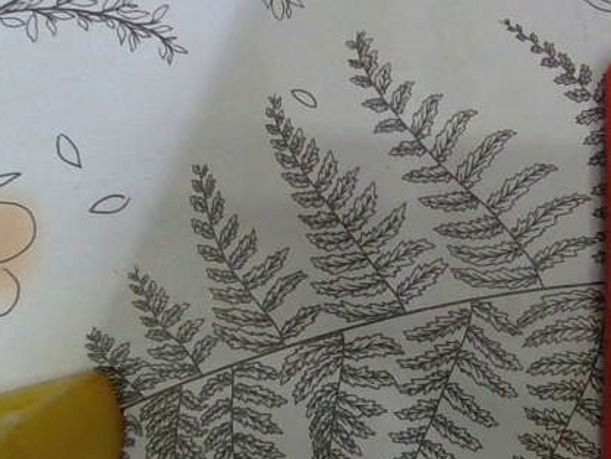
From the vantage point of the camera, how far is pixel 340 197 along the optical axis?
0.102 m

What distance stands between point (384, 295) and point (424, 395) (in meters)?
0.018

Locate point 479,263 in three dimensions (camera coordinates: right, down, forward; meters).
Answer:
(0.031, 0.006, 0.099)

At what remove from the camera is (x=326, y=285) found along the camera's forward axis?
0.101m

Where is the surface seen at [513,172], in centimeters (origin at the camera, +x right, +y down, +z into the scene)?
(3.8, -1.0, 10.0)

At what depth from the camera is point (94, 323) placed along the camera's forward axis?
0.103m

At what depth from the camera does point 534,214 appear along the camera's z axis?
99mm

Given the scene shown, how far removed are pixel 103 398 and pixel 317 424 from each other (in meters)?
0.035

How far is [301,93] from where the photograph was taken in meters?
0.104

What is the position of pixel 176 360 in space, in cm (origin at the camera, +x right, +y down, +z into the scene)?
(-2.2, 2.2, 10.2)

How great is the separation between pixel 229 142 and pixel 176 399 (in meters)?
0.045

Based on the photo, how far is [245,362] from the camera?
0.101 meters

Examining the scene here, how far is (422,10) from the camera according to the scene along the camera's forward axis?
0.103m

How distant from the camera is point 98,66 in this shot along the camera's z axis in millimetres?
107

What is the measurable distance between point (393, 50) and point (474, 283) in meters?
0.045

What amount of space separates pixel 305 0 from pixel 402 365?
0.069 metres

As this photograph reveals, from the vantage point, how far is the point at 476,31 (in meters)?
0.102
